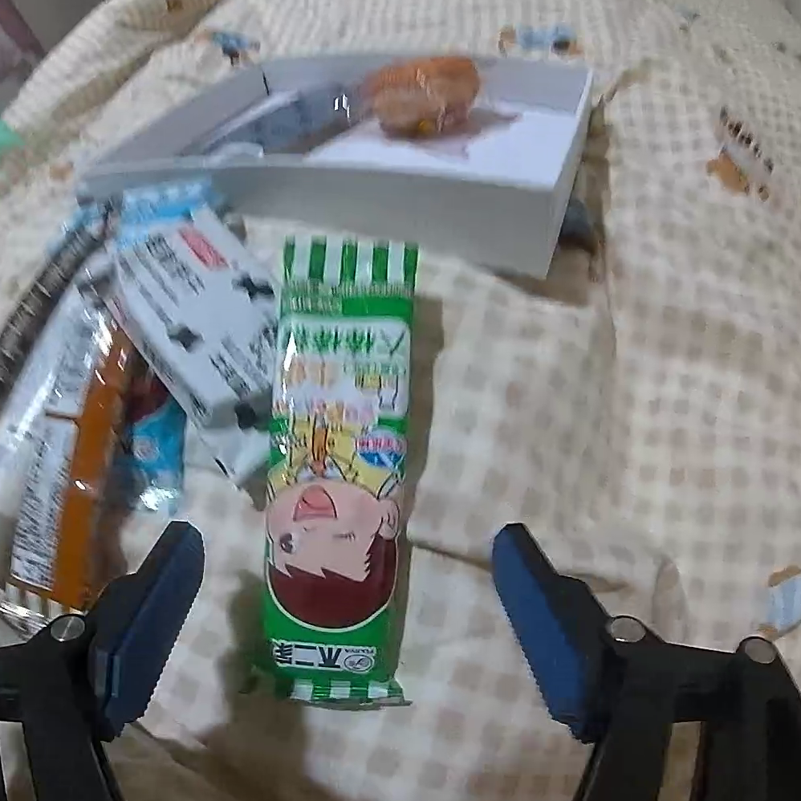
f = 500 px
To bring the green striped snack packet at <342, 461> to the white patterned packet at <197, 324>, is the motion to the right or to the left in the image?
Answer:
Left.
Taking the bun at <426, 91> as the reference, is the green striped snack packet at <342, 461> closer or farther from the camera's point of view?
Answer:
Closer.
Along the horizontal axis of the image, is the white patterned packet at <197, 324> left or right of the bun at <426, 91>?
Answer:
Left.
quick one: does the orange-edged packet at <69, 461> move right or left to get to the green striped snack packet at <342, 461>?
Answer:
Right.
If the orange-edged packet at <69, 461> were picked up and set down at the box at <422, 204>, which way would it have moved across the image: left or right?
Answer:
Right.
